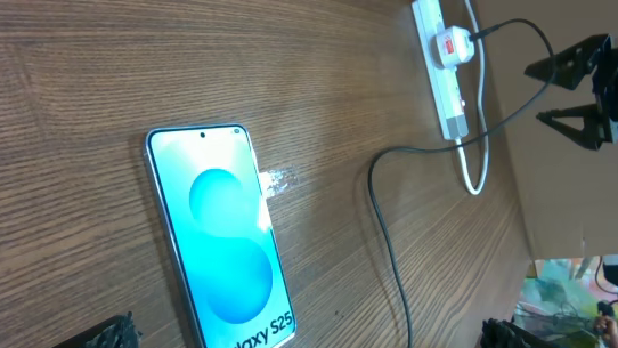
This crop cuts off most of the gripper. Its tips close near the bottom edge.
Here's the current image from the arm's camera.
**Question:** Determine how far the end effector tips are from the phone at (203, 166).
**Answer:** 0.149 m

